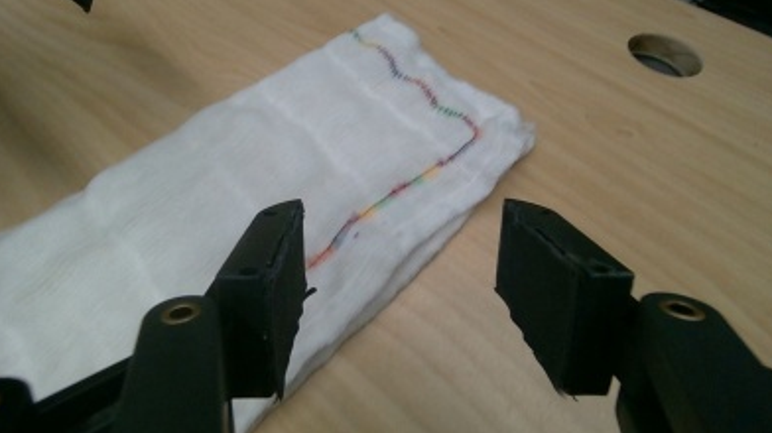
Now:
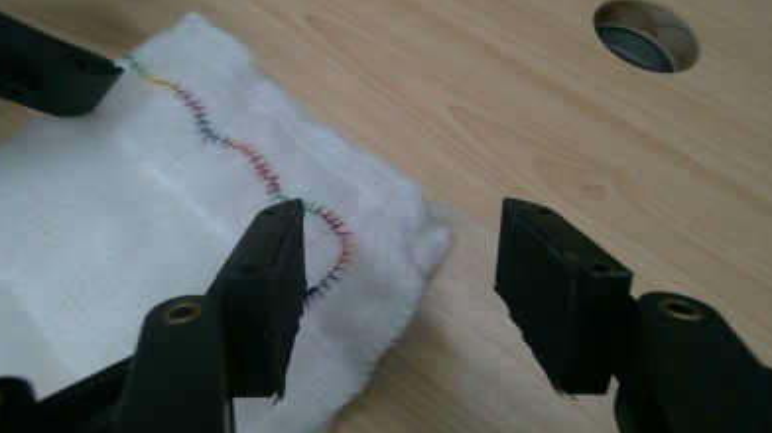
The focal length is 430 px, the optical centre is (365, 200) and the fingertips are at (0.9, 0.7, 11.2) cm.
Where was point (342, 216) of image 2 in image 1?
[473, 119]
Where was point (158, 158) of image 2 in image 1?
[368, 81]
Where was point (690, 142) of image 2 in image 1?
[692, 115]
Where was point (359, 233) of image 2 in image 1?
[484, 126]
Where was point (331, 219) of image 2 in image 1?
[467, 119]
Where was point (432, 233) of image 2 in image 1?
[524, 135]
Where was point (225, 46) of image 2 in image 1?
[404, 31]
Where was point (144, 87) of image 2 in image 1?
[361, 46]
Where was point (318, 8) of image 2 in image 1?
[446, 24]
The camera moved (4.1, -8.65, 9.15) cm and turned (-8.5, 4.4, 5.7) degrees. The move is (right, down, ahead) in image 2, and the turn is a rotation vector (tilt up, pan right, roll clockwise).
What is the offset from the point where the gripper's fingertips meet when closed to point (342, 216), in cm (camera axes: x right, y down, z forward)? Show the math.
In image 1: (473, 119)
Lens distortion: small
Corrected for the turn = (473, 119) rotated by (8.5, -4.4, -5.7) degrees = (430, 43)
Parallax in y = 43 - 216 = -173 px
Pixels from centre = 43 - 200 = -157 px
Depth = (focal length * move down - pixels from centre * move ahead) / parallax = (430 * (-8.65) - (-157) * 9.15) / (-173) = (-3719.5 - (-1436.55)) / (-173) = -2282.95 / (-173) = 13.2 cm
Right of the camera = (x - centre x) * depth / focal length = (342 - 365) * 13.2 / 430 = -0.7 cm
Down from the camera = (y - centre y) * depth / focal length = (216 - 200) * 13.2 / 430 = 0.5 cm
From the fingertips = (right, down, depth) - fingertips = (-0.7, 0.5, 13.2) - (0.9, 0.7, 11.2) = (-1.6, -0.2, 2.0) cm
If I closed now, would that point be between the fingertips? no
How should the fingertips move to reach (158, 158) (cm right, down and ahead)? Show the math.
In image 1: (368, 81)
Lens distortion: small
Corrected for the turn = (368, 81) rotated by (8.5, -4.4, -5.7) degrees = (318, 10)
Parallax in x = 318 - 158 = 160 px
Pixels from centre = 318 - 365 = -47 px
Depth = (focal length * move right - pixels from centre * move ahead) / parallax = (430 * 4.1 - (-47) * 9.15) / 160 = (1763 - (-430.05)) / 160 = 2193.05 / 160 = 13.7 cm
Right of the camera = (x - centre x) * depth / focal length = (158 - 365) * 13.7 / 430 = -6.6 cm
Down from the camera = (y - centre y) * depth / focal length = (158 - 200) * 13.7 / 430 = -1.3 cm
From the fingertips = (right, down, depth) - fingertips = (-6.6, -1.3, 13.7) - (0.9, 0.7, 11.2) = (-7.5, -2.0, 2.5) cm
If I closed now, would that point be between the fingertips? no
